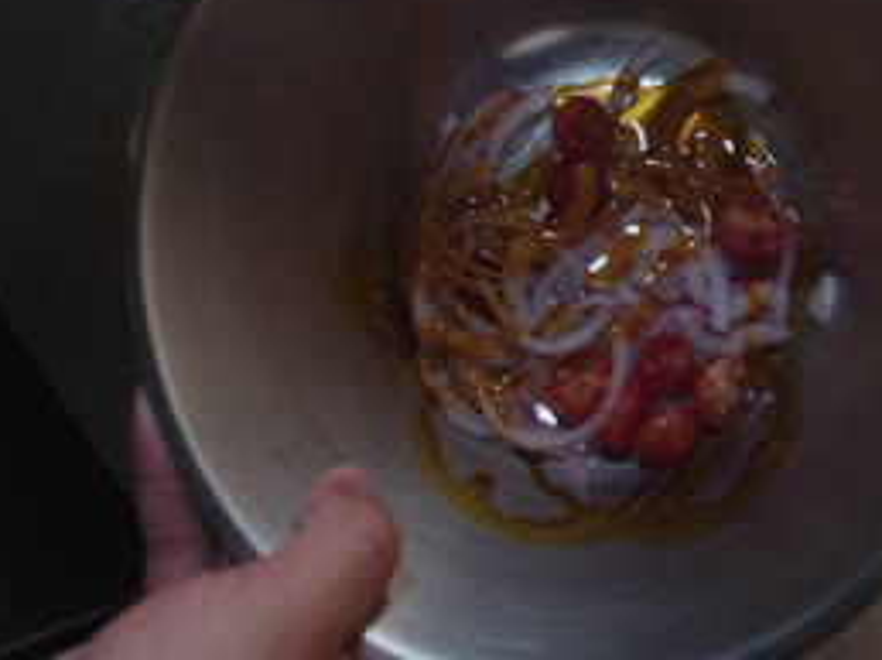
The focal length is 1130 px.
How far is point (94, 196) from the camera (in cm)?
32.5
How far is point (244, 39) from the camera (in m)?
0.27
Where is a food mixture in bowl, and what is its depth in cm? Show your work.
Pixel: (610, 285)
Edge pixels: (589, 83), (634, 514)
Apparent size = √((634 − 589)² + (514 − 83)²) = 433 px
Physical size ≈ 13.0 cm
Distance from the camera = focal length × physical size / apparent size = 1130 × 13.0 / 433 = 33.9 cm
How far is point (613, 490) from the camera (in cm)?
31.8
